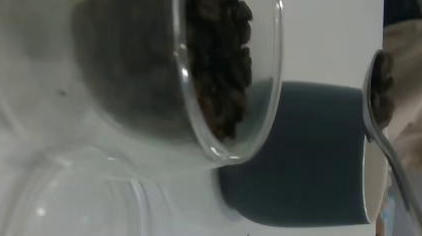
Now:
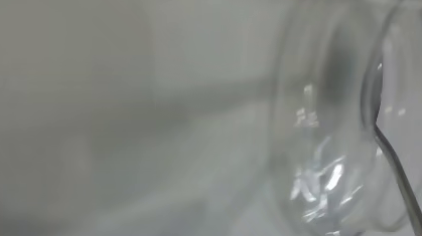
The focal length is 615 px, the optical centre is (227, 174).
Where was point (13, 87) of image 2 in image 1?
out of view
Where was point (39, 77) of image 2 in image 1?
out of view
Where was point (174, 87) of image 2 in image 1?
out of view
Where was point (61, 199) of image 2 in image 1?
out of view
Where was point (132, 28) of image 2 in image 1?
out of view
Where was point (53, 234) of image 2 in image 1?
out of view
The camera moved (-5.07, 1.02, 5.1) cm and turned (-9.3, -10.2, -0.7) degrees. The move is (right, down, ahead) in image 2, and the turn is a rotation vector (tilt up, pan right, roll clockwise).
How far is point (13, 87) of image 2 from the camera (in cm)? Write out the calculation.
Match in image 1: out of view, so can't triangulate
Depth ≈ 10.7 cm
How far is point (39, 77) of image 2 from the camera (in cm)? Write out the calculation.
Match in image 1: out of view, so can't triangulate
Depth ≈ 11.1 cm
